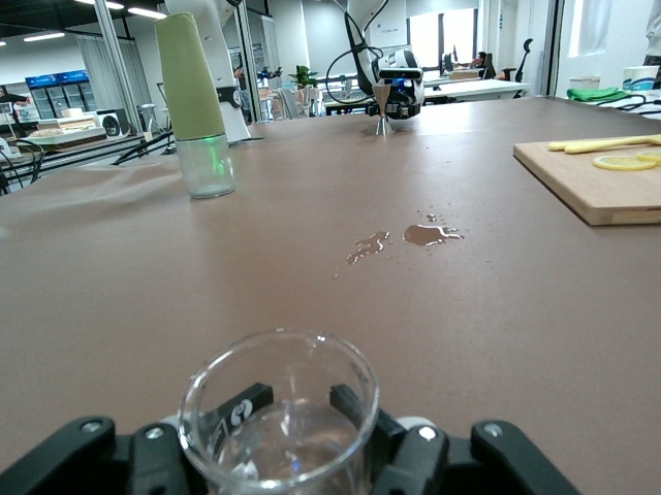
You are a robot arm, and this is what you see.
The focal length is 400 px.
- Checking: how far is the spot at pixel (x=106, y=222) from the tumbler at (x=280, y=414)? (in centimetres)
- ~46 centimetres
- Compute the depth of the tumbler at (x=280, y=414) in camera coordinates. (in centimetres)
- ~14 centimetres
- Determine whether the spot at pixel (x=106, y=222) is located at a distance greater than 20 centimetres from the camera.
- Yes
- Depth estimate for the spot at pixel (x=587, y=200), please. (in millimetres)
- ~348 millimetres
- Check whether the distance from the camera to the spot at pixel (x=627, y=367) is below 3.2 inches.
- No
